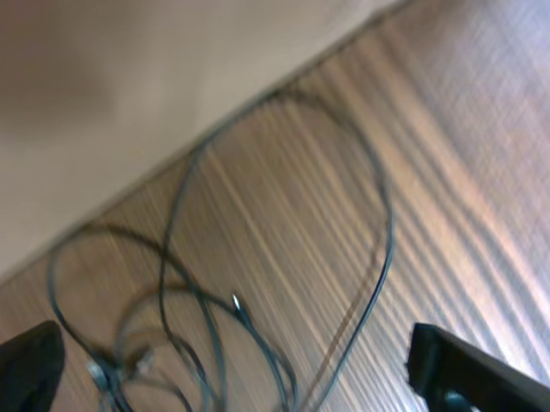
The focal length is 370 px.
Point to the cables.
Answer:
(221,303)

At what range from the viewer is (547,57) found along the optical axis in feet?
0.72

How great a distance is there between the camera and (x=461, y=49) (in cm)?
23.0

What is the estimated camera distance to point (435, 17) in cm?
23.0

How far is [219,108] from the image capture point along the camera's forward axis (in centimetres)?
23.6

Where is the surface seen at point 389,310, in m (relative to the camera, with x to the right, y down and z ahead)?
(0.079, 0.073, 0.267)

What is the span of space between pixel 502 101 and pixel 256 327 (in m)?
0.23

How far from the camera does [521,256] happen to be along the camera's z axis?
0.24 metres

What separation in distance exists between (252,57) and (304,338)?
0.670 feet

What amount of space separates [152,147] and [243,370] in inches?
7.68

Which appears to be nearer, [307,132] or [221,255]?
[307,132]

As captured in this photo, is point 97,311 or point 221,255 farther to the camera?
point 97,311

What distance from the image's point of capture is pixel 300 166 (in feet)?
0.87

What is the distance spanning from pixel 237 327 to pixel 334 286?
0.09 metres

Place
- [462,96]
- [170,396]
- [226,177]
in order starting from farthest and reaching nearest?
[170,396], [226,177], [462,96]

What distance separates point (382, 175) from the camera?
0.25m

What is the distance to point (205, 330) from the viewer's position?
1.014 feet

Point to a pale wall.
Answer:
(50,103)

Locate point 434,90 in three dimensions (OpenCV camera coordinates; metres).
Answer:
(0.098, -0.071, 0.237)
